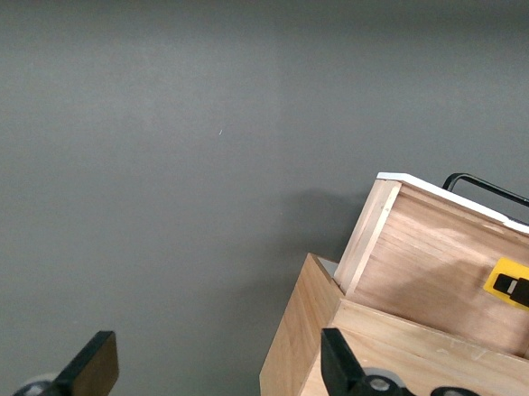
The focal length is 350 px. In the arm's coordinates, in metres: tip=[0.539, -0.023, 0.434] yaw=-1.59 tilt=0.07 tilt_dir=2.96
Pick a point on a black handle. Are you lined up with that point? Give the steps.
Black handle: pixel (450, 184)
Spot straight below the gripper: (240, 215)
Offset right in the image ~ 0.274 m
Offset up in the image ~ 0.057 m
Image right, in the arm's axes = (cos(yaw), sin(yaw)) = (cos(-1.59), sin(-1.59)) = (-0.019, -1.000)
Image up, in the arm's axes = (-sin(yaw), cos(yaw)) = (1.000, -0.019)
Move = offset right * image right + offset up * image up = 0.274 * (-0.019, -1.000) + 0.057 * (1.000, -0.019) = (0.052, -0.275) m
Goal = tip + move = (0.539, -0.023) + (0.052, -0.275) = (0.591, -0.298) m
Length of the move = sqrt(0.052**2 + (-0.275)**2) = 0.280 m
Lined up (within 0.02 m)? 0.280 >= 0.02, so no
